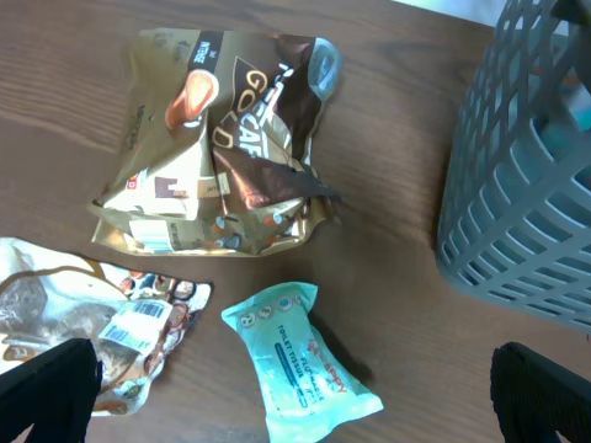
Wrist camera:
- At what distance from the camera does the teal tissue pack seen at (299, 351) appear?
- 29.0 centimeters.
- What's the range from the camera to the spot at (108, 367)?
- 28.3 centimeters.
- What depth does the camera see the spot at (53, 371) at?
- 7.9 centimeters.
- Is the spot at (102, 39) more remote from the camera than the spot at (506, 22)? Reply YES or NO.
- YES.
- Who's farther from the camera here, the spot at (344, 207) or the spot at (451, 103)?
- The spot at (451, 103).
- The spot at (440, 167): more than 20 centimeters from the lens or not? Reply YES or NO.
- YES.
